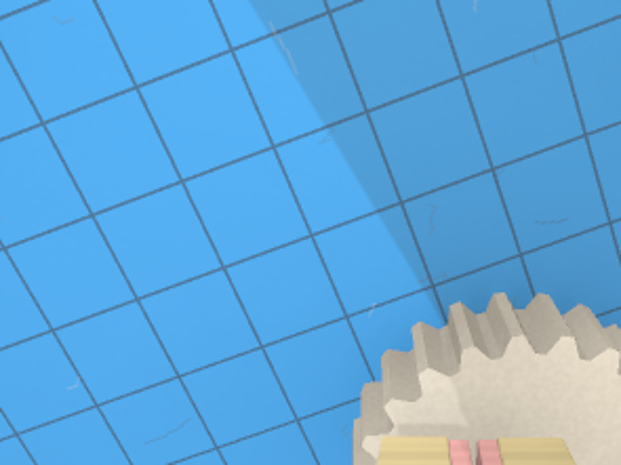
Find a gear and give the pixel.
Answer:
(537,398)

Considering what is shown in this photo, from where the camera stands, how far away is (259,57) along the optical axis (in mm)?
93

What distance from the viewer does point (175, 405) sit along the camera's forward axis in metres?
0.108

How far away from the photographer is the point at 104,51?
9.4cm

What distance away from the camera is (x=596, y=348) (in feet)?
0.292

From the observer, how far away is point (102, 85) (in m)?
0.095

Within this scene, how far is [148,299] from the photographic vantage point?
0.340 feet

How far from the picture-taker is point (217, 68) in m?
0.094

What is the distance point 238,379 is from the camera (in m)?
0.106
